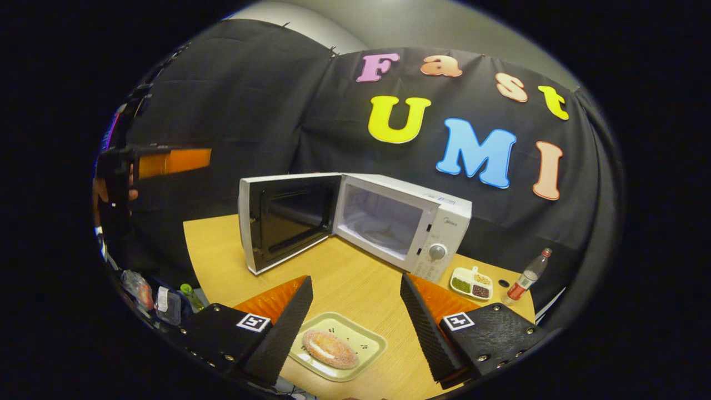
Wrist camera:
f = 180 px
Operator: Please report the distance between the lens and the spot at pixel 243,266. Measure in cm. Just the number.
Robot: 34.1
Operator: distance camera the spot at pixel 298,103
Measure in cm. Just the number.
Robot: 109.1
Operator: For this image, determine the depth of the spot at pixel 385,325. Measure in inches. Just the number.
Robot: 10.7
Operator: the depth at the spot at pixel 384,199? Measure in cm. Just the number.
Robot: 55.5
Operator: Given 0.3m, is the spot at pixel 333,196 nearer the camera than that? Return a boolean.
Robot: false
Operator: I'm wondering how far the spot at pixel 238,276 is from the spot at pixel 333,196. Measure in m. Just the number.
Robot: 0.387
